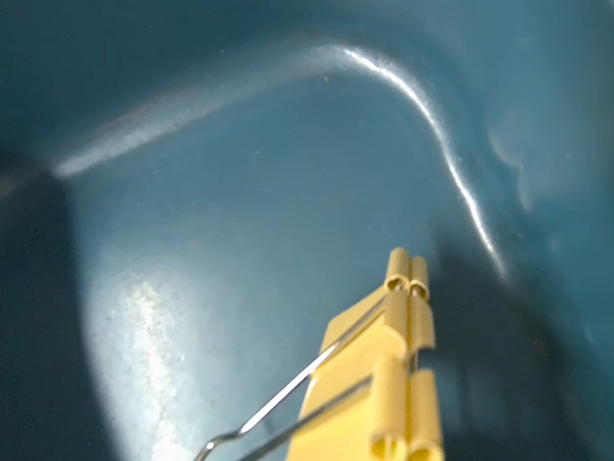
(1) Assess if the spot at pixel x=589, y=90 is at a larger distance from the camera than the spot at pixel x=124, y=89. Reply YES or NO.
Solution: NO
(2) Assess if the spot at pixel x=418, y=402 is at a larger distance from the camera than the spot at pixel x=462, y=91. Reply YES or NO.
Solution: NO
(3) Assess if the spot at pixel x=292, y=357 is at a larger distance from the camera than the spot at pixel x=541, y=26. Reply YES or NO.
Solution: YES
